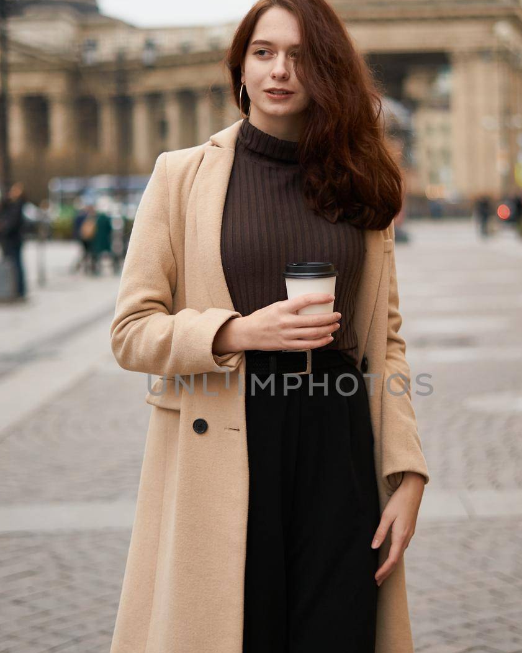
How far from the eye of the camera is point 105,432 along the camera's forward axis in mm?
9853

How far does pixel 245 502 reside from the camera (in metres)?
2.70

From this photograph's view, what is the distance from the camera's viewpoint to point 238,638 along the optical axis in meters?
2.72

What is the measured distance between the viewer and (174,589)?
276 centimetres

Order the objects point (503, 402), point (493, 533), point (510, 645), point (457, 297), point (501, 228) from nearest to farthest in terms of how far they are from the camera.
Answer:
point (510, 645), point (493, 533), point (503, 402), point (457, 297), point (501, 228)

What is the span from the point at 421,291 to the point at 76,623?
18370mm

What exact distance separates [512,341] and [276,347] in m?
12.6

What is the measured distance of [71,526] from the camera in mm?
7014

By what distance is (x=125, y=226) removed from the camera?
1449 inches

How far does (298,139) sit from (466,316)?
15.6 metres

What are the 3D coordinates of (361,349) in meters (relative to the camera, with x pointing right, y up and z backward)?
(0.21, -0.05, -2.93)

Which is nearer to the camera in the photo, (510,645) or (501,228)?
(510,645)

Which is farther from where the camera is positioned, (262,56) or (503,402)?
(503,402)

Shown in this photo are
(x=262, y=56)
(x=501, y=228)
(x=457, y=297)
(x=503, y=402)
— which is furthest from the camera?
(x=501, y=228)

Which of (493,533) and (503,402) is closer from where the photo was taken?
(493,533)

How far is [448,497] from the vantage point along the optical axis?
748 cm

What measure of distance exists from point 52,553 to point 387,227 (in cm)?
399

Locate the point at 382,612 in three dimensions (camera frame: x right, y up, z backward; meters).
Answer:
(0.25, -0.59, -2.92)

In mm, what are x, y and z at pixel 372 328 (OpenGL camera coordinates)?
(230, -5, -2943)

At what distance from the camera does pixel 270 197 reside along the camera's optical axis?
9.27 feet

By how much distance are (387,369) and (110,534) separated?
412cm

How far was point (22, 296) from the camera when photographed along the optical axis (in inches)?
906

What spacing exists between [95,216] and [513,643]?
1094 inches
